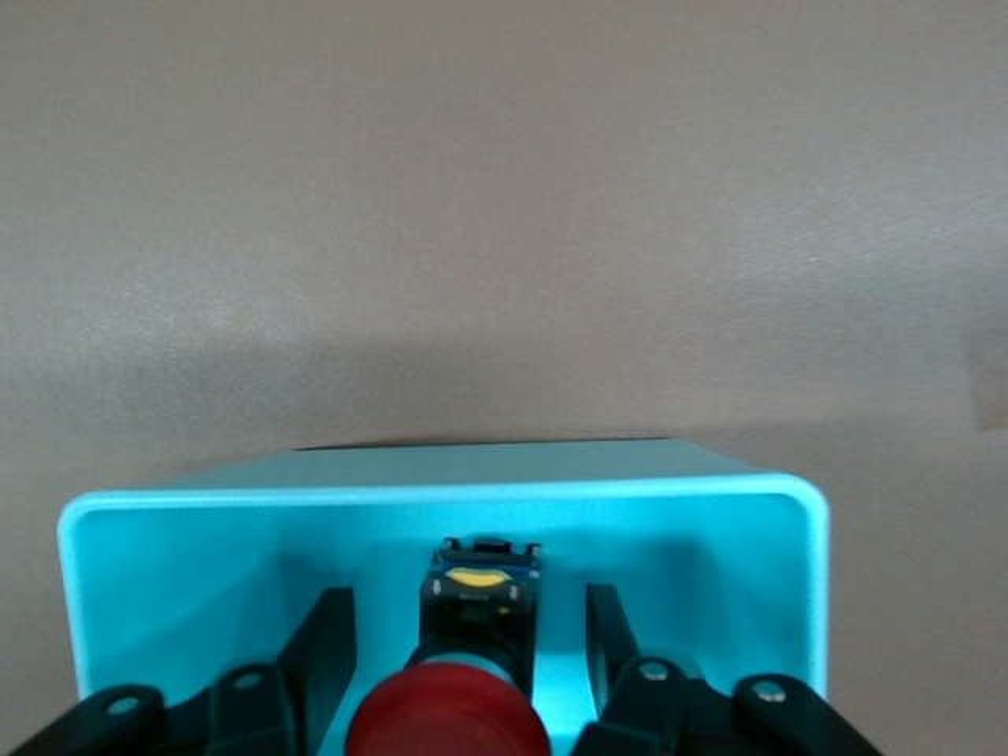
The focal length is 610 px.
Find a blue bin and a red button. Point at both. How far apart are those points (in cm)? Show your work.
Blue bin: pixel (191, 544), depth ≈ 14.9 cm
Red button: pixel (449, 728), depth ≈ 10.4 cm
Difference across the image ≈ 7.1 cm
Depth difference = 14.9 - 10.4 = 4.5 cm
Distance = √(difference across the image² + depth difference²) = √(7.1² + 4.5²) = 8.4 cm
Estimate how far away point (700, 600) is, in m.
0.176
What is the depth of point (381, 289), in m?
0.179
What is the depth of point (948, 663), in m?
0.179
